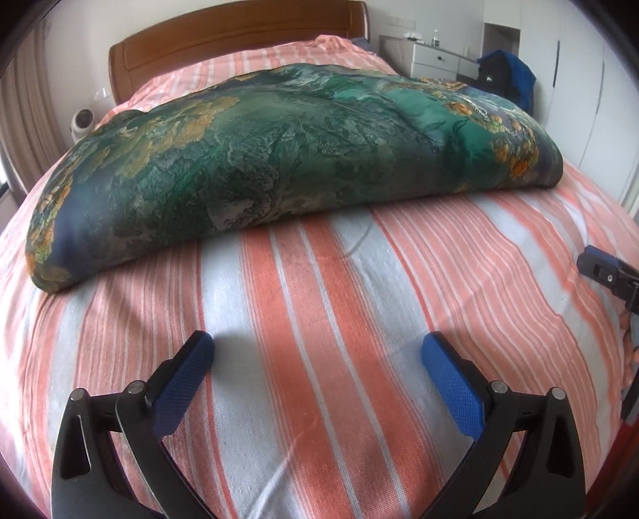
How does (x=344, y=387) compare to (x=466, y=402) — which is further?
(x=344, y=387)

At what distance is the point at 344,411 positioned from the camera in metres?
0.099

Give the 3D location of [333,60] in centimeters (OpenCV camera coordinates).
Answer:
(10.0, -121.2, 108.4)

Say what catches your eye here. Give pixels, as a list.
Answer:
- striped bed (328, 288)

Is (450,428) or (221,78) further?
(221,78)

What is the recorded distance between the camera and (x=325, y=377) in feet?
0.356

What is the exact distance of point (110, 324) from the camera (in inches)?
4.54

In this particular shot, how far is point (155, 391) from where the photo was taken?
6.1 centimetres

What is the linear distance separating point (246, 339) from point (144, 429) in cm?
7.6

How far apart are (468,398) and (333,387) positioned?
6.2cm

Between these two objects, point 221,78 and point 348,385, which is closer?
point 348,385

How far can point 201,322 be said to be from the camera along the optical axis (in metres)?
0.124

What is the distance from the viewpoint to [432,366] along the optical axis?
0.097 meters

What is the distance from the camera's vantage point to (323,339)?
0.391 feet

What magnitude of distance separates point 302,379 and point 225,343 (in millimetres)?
44

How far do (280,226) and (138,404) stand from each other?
0.438 feet

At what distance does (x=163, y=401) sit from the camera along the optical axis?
60mm

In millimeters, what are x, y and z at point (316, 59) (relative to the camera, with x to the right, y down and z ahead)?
(-4, -1216, 1076)
